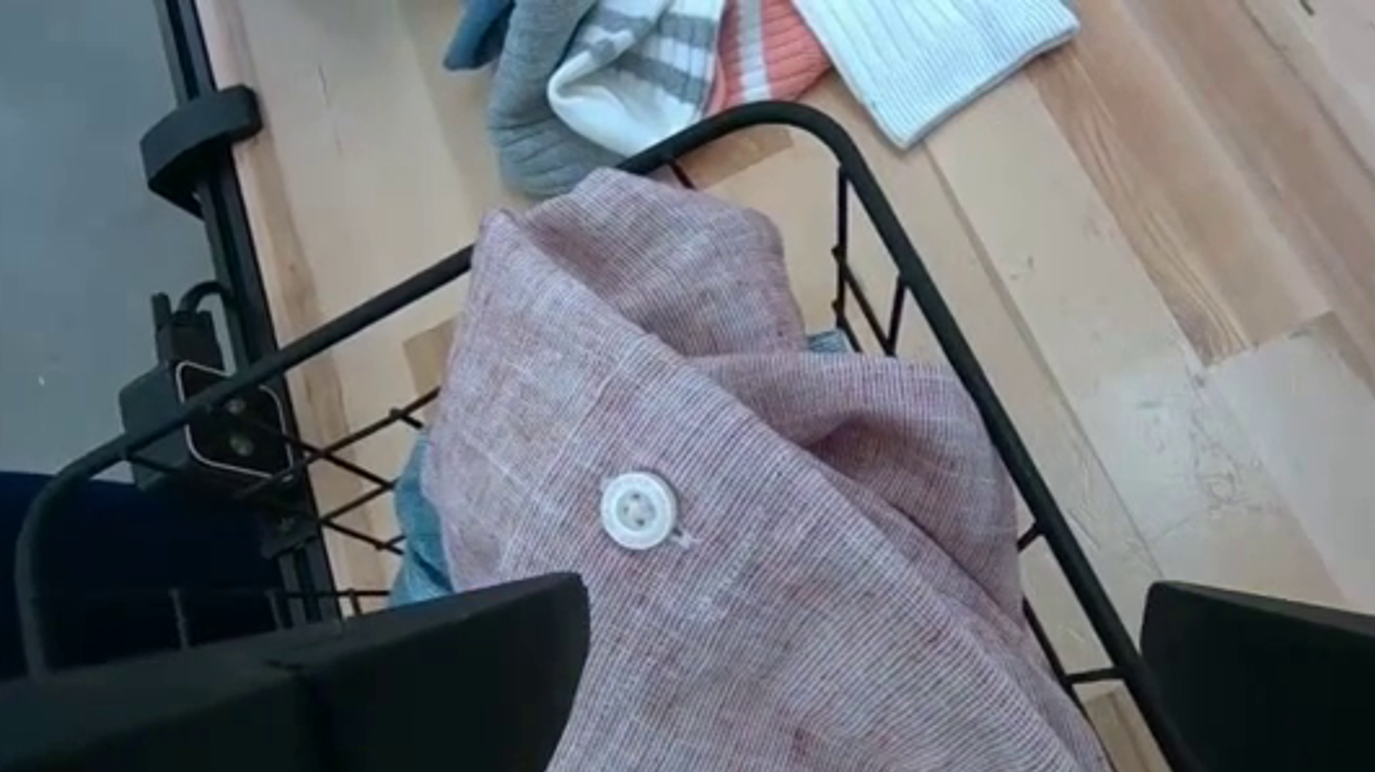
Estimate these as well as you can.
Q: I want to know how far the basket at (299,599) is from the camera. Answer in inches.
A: About 12.7 in.
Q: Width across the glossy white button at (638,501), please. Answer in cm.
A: 1.3 cm, roughly.
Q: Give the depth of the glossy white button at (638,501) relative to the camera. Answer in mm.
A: Close to 141 mm.
